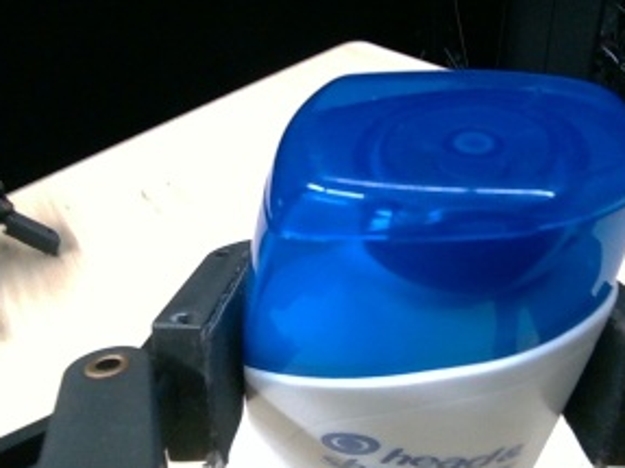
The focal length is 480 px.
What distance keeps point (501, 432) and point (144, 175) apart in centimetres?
44.3

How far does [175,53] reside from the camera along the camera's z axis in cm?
97.1

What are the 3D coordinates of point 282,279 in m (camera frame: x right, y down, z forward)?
(-0.004, 0.006, 0.067)

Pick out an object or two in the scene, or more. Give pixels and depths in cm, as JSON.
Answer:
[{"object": "bottle", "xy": [449, 227], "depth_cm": 5.6}]

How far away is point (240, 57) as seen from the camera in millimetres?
1051

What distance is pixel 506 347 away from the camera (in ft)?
0.205

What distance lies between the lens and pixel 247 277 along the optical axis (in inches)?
3.37

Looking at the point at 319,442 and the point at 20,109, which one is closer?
the point at 319,442

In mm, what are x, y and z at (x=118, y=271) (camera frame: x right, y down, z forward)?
(-146, 28, 368)

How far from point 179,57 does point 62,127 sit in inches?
10.32

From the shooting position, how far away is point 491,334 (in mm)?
62

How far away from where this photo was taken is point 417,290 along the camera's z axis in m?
0.060

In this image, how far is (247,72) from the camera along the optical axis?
1076mm

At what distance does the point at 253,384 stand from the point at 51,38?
957mm

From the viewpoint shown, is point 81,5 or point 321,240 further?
point 81,5

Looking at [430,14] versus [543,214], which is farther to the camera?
[430,14]

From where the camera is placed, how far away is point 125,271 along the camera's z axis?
366 millimetres

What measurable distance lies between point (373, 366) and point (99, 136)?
102.6 cm
